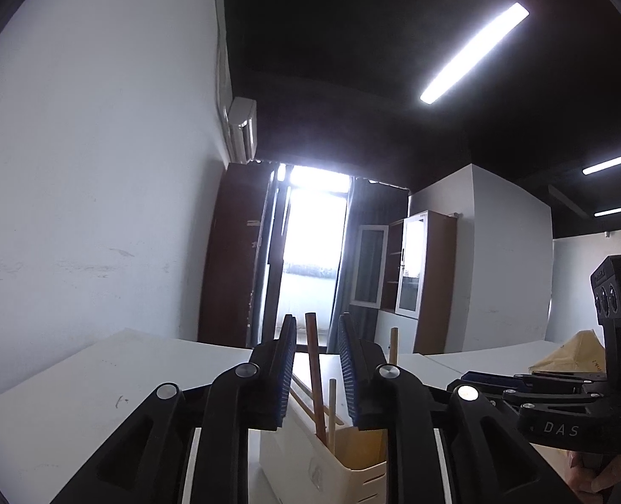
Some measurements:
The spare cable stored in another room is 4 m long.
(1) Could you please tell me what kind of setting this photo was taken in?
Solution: It was taken indoors, in a room with pale walls and a dark ceiling.
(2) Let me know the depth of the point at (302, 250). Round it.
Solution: ~3.14 m
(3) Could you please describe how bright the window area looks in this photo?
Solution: Very bright and overexposed.
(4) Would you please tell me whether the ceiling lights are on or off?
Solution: The ceiling lights are on.
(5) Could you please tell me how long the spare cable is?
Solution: The spare cable is 4 m long.
